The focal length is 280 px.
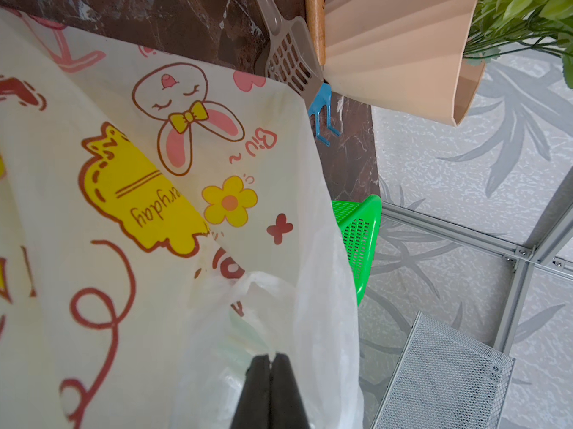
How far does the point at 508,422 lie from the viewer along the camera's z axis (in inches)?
24.62

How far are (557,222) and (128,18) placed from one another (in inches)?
31.53

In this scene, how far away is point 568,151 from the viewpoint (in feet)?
1.686

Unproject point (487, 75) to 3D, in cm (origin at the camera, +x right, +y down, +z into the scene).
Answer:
(32.8, -21.4, 48.2)

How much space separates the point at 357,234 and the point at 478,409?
1.417ft

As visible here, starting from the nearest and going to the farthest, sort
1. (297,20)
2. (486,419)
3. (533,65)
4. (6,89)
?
(6,89) < (297,20) < (533,65) < (486,419)

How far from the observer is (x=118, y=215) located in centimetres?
12.4

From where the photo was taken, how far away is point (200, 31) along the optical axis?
0.250m

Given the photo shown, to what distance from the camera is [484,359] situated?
2.142ft

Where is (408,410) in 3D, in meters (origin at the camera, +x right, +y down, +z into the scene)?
(0.274, 0.415, 0.669)

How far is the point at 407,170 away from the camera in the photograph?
0.758 m

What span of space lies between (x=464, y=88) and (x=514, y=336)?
56.9 cm

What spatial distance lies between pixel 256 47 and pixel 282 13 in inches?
2.15

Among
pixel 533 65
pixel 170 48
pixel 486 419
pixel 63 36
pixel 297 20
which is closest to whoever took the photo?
pixel 63 36

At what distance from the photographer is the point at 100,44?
16.9cm

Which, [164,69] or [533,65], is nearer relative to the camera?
[164,69]

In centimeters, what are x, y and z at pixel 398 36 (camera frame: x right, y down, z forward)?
(12.1, -18.1, 31.2)

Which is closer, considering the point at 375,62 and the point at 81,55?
the point at 81,55

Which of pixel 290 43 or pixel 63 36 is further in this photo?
pixel 290 43

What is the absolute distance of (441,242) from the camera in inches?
33.00

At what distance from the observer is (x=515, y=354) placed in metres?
0.674

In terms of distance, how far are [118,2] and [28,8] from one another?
0.182ft

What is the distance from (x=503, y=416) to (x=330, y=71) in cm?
74.1
